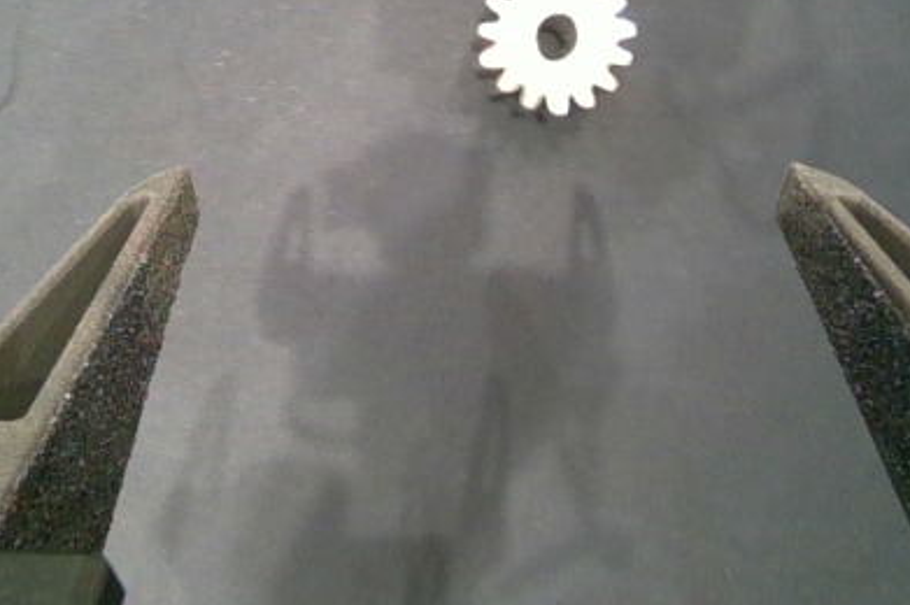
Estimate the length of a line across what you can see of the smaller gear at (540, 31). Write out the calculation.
Actual span ≈ 4.7 cm
Edge pixels: (491, 20), (629, 52)
Apparent span = sqrt((629 - 491)^2 + (52 - 20)^2) = 142 px
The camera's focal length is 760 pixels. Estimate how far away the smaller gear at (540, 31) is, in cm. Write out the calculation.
Depth = focal length * actual span / apparent span = 760 * 4.7 / 142 = 25.2 cm
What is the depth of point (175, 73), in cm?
27.7
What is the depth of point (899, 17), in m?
0.278
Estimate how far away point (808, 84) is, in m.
0.280
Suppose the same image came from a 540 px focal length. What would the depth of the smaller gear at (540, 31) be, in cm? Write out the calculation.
Depth = focal length * actual span / apparent span = 540 * 4.7 / 142 = 17.9 cm
